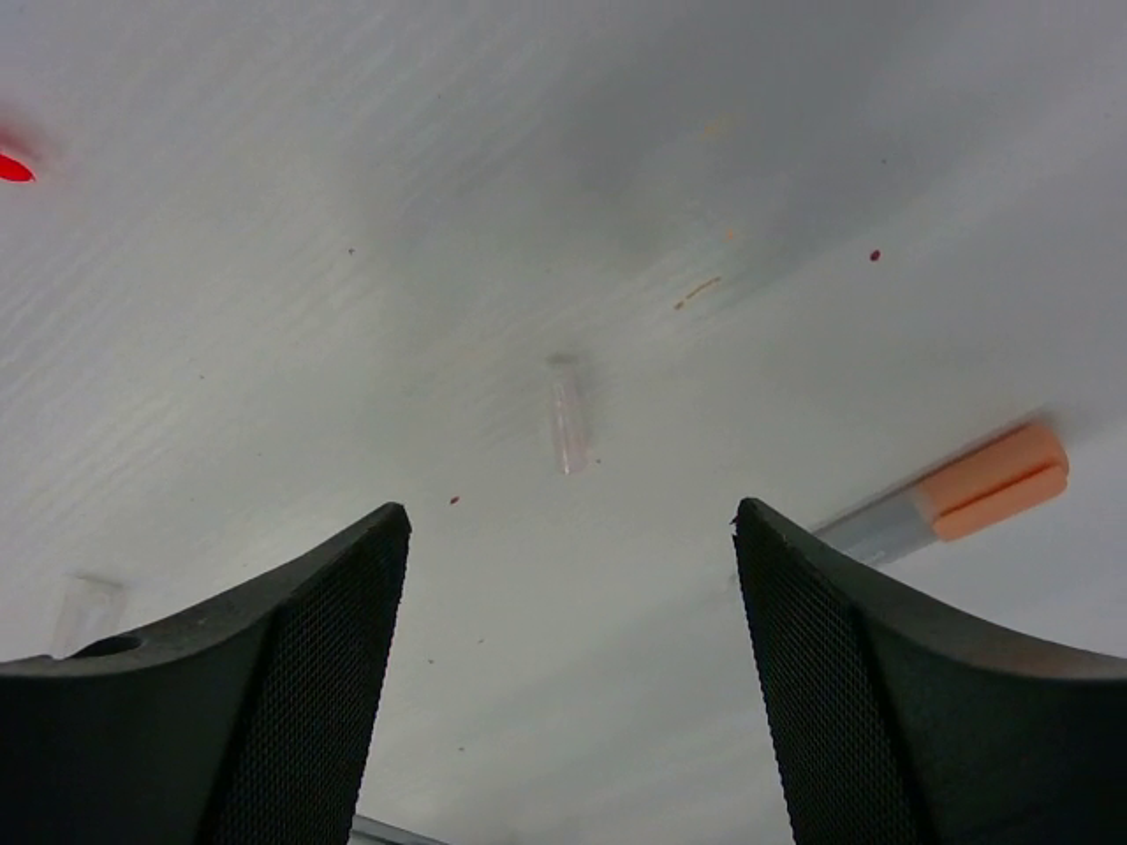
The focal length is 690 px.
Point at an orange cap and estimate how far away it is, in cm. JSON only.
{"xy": [1018, 470], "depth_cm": 21.3}
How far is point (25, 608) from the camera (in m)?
0.23
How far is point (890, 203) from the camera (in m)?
0.16
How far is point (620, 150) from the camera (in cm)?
14.6
